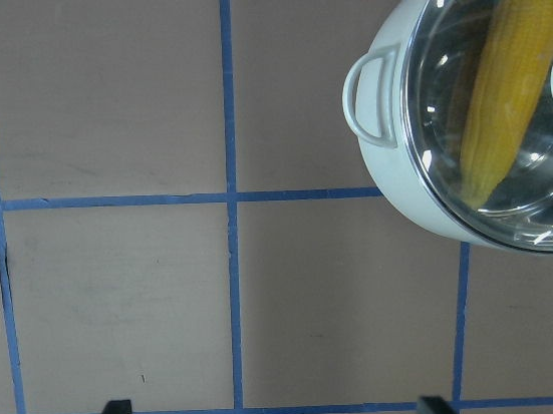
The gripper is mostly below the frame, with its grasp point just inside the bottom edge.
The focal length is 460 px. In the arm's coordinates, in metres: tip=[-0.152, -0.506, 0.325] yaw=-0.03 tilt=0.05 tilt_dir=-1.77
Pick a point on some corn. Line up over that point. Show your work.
Corn: pixel (516, 59)
Spot straight below the gripper: (249, 247)
Offset right in the picture ≈ 0.207 m
Offset up in the picture ≈ 0.165 m
Picture right, in the arm's axes = (cos(yaw), sin(yaw)) = (cos(-0.03), sin(-0.03)) = (1.000, -0.030)
Picture up, in the arm's axes = (-sin(yaw), cos(yaw)) = (0.030, 1.000)
Move = offset right × picture right + offset up × picture up = 0.207 × (1.000, -0.030) + 0.165 × (0.030, 1.000) = (0.212, 0.159) m
Goal = tip + move = (-0.152, -0.506) + (0.212, 0.159) = (0.060, -0.347) m
Distance to move = √(0.212² + 0.159²) = 0.265 m
Already lined up (within 0.02 m)? 0.265 ≥ 0.02, so no
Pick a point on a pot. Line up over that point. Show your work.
Pot: pixel (406, 107)
Spot straight below the gripper: (249, 247)
Offset right in the picture ≈ 0.107 m
Offset up in the picture ≈ 0.123 m
Picture right, in the arm's axes = (cos(yaw), sin(yaw)) = (cos(-0.03), sin(-0.03)) = (1.000, -0.030)
Picture up, in the arm's axes = (-sin(yaw), cos(yaw)) = (0.030, 1.000)
Move = offset right × picture right + offset up × picture up = 0.107 × (1.000, -0.030) + 0.123 × (0.030, 1.000) = (0.111, 0.120) m
Goal = tip + move = (-0.152, -0.506) + (0.111, 0.120) = (-0.041, -0.386) m
Distance to move = √(0.111² + 0.120²) = 0.163 m
Already lined up (within 0.02 m)? 0.163 ≥ 0.02, so no
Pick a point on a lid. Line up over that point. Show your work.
Lid: pixel (478, 89)
Spot straight below the gripper: (249, 247)
Offset right in the picture ≈ 0.189 m
Offset up in the picture ≈ 0.146 m
Picture right, in the arm's axes = (cos(yaw), sin(yaw)) = (cos(-0.03), sin(-0.03)) = (1.000, -0.030)
Picture up, in the arm's axes = (-sin(yaw), cos(yaw)) = (0.030, 1.000)
Move = offset right × picture right + offset up × picture up = 0.189 × (1.000, -0.030) + 0.146 × (0.030, 1.000) = (0.193, 0.140) m
Goal = tip + move = (-0.152, -0.506) + (0.193, 0.140) = (0.041, -0.366) m
Distance to move = √(0.193² + 0.140²) = 0.238 m
Already lined up (within 0.02 m)? 0.238 ≥ 0.02, so no
